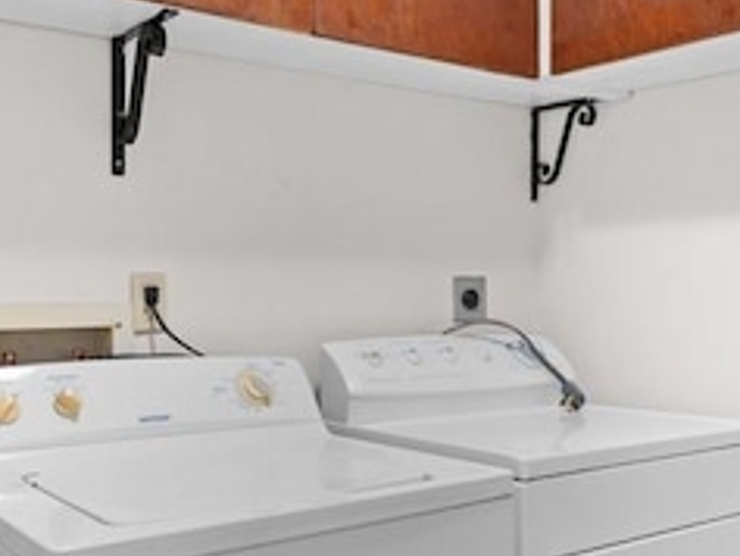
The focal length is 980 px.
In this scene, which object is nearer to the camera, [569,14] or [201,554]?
[201,554]

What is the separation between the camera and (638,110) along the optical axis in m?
2.18

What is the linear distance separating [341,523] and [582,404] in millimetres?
932

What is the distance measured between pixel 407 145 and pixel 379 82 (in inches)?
6.2

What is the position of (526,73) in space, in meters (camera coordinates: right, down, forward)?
(0.31, -0.41, 1.94)

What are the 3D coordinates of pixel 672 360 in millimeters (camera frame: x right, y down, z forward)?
(661, 180, 2103)

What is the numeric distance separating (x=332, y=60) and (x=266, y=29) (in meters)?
0.30

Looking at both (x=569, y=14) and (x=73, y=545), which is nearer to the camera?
(x=73, y=545)

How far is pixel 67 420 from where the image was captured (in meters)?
1.60

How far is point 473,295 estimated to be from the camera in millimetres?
2305

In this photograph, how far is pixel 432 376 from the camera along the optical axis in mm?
1977

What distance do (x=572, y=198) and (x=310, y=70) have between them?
0.72m

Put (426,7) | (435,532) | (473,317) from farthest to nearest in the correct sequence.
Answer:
1. (473,317)
2. (426,7)
3. (435,532)

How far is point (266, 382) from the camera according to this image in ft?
5.94

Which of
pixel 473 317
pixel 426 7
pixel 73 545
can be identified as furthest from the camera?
pixel 473 317

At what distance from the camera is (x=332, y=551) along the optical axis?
126 cm

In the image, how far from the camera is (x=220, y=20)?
62.2 inches

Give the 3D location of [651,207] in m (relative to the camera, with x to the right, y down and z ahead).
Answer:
(0.63, -0.16, 2.15)

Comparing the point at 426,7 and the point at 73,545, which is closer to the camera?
the point at 73,545

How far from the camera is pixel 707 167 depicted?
2.04 metres

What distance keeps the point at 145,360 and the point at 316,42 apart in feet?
2.05

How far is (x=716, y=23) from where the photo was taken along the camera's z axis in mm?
1641

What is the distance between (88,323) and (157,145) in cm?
35
